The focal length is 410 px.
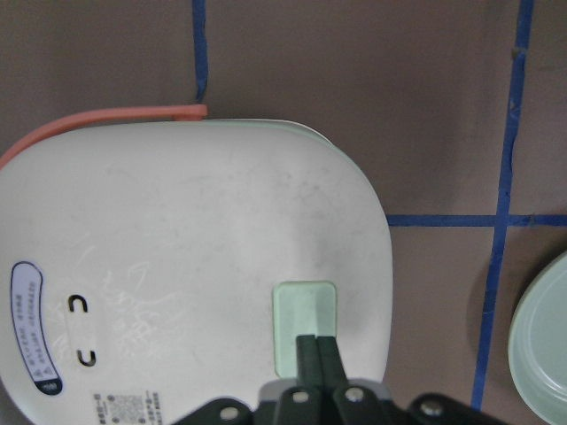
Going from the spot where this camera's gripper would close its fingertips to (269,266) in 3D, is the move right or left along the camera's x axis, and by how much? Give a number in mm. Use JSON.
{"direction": "left", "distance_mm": 18}

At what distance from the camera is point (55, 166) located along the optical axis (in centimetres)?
15.9

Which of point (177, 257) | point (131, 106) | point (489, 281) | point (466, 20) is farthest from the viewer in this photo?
point (489, 281)

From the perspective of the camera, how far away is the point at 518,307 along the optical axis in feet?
1.109

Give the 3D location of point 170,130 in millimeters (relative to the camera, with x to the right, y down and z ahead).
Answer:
(-48, -32, 165)

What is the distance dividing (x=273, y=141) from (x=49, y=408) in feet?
0.509

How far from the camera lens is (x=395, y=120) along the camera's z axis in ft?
1.063

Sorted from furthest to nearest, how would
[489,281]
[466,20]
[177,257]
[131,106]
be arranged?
[489,281]
[131,106]
[466,20]
[177,257]

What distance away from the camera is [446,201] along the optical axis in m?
0.338

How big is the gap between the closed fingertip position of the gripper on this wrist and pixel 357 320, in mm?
24

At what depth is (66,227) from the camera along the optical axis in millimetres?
159

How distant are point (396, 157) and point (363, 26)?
0.339 feet

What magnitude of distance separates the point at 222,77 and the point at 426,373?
0.318 m

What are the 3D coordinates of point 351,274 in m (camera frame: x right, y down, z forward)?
(0.025, 0.026, 0.163)

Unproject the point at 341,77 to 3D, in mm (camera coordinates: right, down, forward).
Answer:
(41, -103, 318)

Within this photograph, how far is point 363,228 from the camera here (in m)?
0.161

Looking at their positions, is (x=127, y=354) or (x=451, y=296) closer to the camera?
(x=127, y=354)

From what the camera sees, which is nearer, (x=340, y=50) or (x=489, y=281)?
(x=340, y=50)

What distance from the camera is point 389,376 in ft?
1.255

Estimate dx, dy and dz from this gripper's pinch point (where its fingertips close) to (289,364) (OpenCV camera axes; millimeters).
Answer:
(-11, 5, 11)

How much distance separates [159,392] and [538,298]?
310mm

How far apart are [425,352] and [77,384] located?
0.299m

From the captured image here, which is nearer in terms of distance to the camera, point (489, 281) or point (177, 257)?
point (177, 257)

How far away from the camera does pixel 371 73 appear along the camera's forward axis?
316 mm

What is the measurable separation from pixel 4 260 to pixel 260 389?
0.375ft

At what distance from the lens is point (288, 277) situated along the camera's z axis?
0.161 m

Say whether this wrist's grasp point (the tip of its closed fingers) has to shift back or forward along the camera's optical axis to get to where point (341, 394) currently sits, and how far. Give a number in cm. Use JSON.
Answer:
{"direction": "back", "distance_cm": 4.5}
